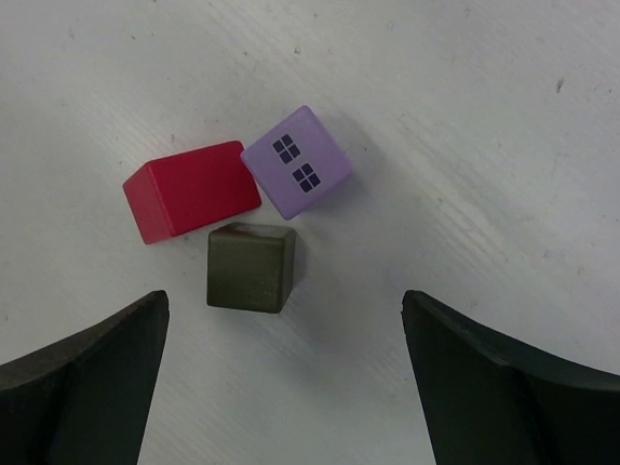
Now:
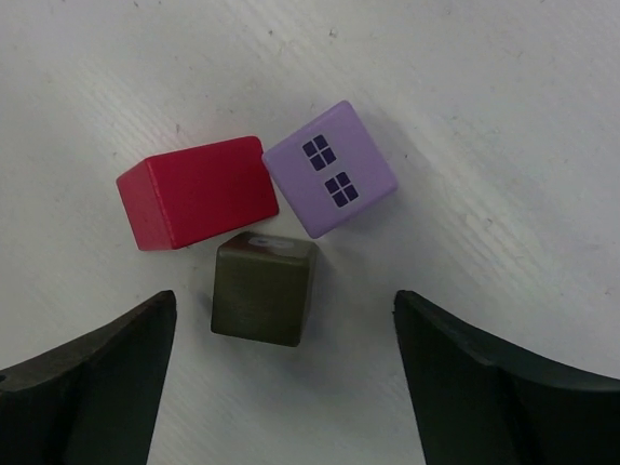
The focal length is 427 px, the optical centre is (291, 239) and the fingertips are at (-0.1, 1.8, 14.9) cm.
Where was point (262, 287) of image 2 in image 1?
[247, 264]
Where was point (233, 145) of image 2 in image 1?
[219, 149]
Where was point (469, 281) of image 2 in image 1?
[427, 254]
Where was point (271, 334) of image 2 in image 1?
[257, 304]
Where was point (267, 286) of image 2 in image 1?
[251, 262]
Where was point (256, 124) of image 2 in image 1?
[238, 131]
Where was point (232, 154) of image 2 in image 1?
[218, 156]
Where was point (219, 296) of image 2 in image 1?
[212, 275]
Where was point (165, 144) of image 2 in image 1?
[163, 151]
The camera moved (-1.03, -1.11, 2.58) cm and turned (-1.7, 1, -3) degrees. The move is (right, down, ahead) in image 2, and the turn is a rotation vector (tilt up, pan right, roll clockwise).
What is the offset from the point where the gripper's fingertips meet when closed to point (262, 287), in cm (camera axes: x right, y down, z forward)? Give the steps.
In image 1: (247, 264)
Lens distortion: small
Without the rotation = (247, 264) rotated by (1.7, -1, 3) degrees = (239, 249)
Disparity in y = 249 - 287 = -38 px
Pixels from centre = 249 - 239 = 10 px
Depth = (focal length * move down - pixels from centre * move ahead) / disparity = (427 * (-1.11) - 10 * 2.58) / (-38) = (-473.97 - 25.8) / (-38) = -499.77 / (-38) = 13.2 cm
Right of the camera = (x - centre x) * depth / focal length = (262 - 291) * 13.2 / 427 = -0.9 cm
Down from the camera = (y - centre y) * depth / focal length = (287 - 239) * 13.2 / 427 = 1.5 cm
From the fingertips = (right, down, depth) - fingertips = (-0.9, 1.5, 13.2) - (-0.1, 1.8, 14.9) = (-0.8, -0.3, -1.7) cm
Between the fingers? maybe
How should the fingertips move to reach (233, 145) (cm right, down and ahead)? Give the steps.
In image 1: (219, 149)
Lens distortion: small
Without the rotation = (219, 149) rotated by (1.7, -1, 3) degrees = (216, 132)
Disparity in x = 216 - 233 = -17 px
Pixels from centre = 216 - 291 = -75 px
Depth = (focal length * move right - pixels from centre * move ahead) / disparity = (427 * (-1.03) - (-75) * 2.58) / (-17) = (-439.81 - (-193.5)) / (-17) = -246.31 / (-17) = 14.5 cm
Right of the camera = (x - centre x) * depth / focal length = (233 - 291) * 14.5 / 427 = -2.0 cm
Down from the camera = (y - centre y) * depth / focal length = (145 - 239) * 14.5 / 427 = -3.2 cm
From the fingertips = (right, down, depth) - fingertips = (-2.0, -3.2, 14.5) - (-0.1, 1.8, 14.9) = (-1.9, -5.0, -0.4) cm
Between the fingers? no
